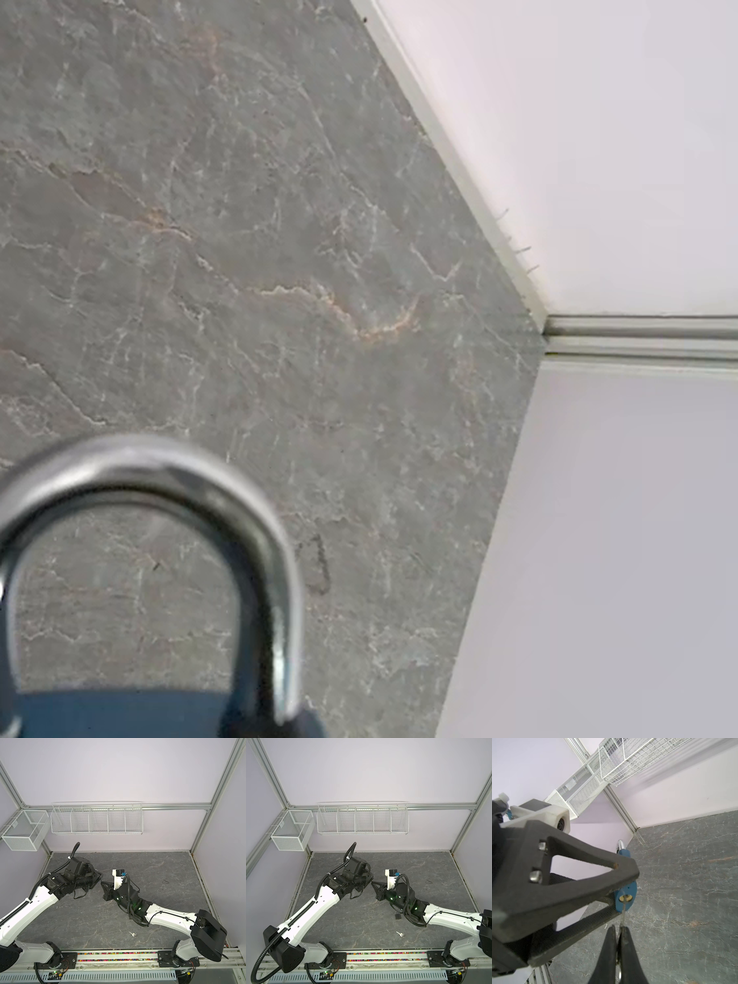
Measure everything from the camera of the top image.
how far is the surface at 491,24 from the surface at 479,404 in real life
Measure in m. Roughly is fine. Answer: That's roughly 0.27 metres.
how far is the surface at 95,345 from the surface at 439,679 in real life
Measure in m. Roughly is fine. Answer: That's roughly 0.44 metres.
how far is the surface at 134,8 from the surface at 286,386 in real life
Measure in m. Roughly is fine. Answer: That's roughly 0.22 metres.
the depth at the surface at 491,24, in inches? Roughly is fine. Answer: Somewhere near 25 inches.
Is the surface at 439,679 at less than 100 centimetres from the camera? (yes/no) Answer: Yes
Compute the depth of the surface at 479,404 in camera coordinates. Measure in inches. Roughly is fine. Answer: 30 inches from the camera.
